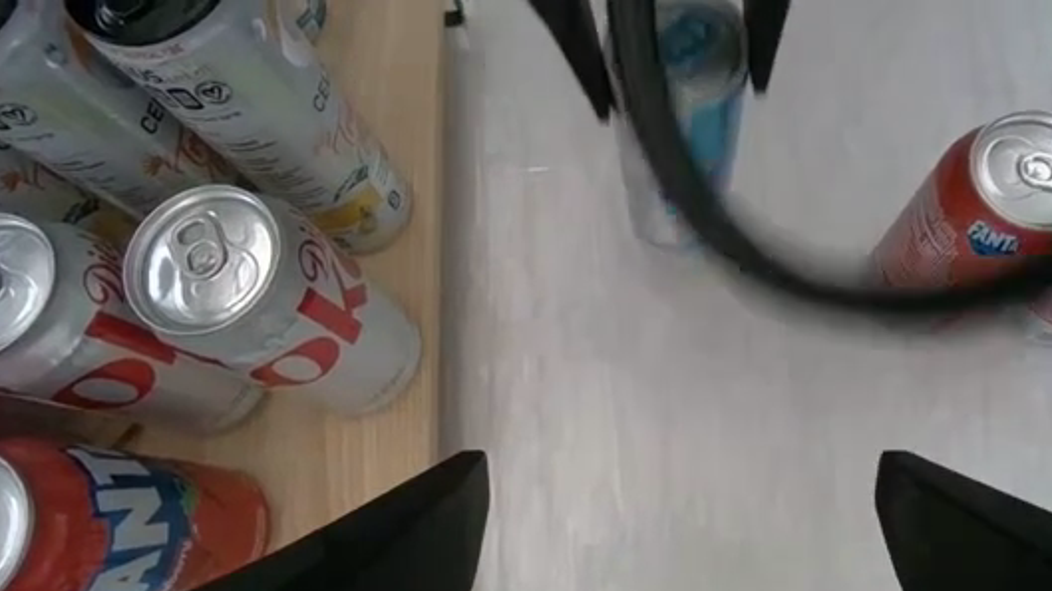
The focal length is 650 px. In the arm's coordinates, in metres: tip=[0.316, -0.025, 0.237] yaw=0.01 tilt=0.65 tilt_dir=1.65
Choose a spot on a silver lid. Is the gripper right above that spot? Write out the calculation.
Silver lid: at (1039, 160)
Where the gripper would land: (664, 537)
Error right in the picture ≈ 0.152 m
Error up in the picture ≈ 0.138 m
Picture right, in the arm's axes = (cos(yaw), sin(yaw)) = (cos(0.01), sin(0.01)) = (1.000, 0.010)
Picture up, in the arm's axes = (-sin(yaw), cos(yaw)) = (-0.010, 1.000)
Move = error right × picture right + error up × picture up = 0.152 × (1.000, 0.010) + 0.138 × (-0.010, 1.000) = (0.151, 0.140) m
New position = tip + move = (0.316, -0.025) + (0.151, 0.140) = (0.467, 0.115) m
Length of the move = √(0.151² + 0.140²) = 0.206 m
Lined up (within 0.02 m)? 0.206 ≥ 0.02, so no
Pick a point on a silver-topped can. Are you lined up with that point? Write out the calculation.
Silver-topped can: at (247, 291)
Where the gripper would land: (664, 537)
Error right in the picture ≈ -0.135 m
Error up in the picture ≈ 0.071 m
Picture right, in the arm's axes = (cos(yaw), sin(yaw)) = (cos(0.01), sin(0.01)) = (1.000, 0.010)
Picture up, in the arm's axes = (-sin(yaw), cos(yaw)) = (-0.010, 1.000)
Move = error right × picture right + error up × picture up = -0.135 × (1.000, 0.010) + 0.071 × (-0.010, 1.000) = (-0.136, 0.070) m
New position = tip + move = (0.316, -0.025) + (-0.136, 0.070) = (0.180, 0.045) m
Length of the move = √((-0.136)² + 0.070²) = 0.153 m
Lined up (within 0.02 m)? 0.153 ≥ 0.02, so no
